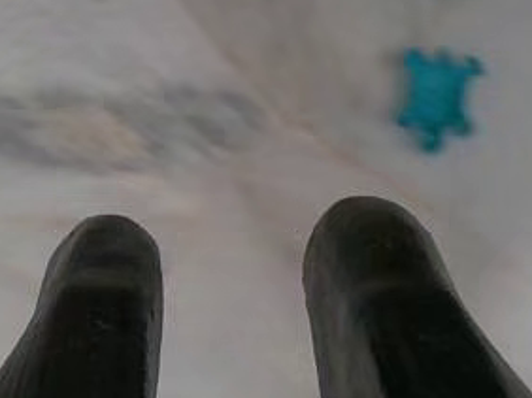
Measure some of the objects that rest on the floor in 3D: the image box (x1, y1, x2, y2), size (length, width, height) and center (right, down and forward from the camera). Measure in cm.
1. teal turtle toy: [396, 47, 485, 153]; [8.7, 6.2, 2.0]; [14.4, -8.1, 65.8] cm

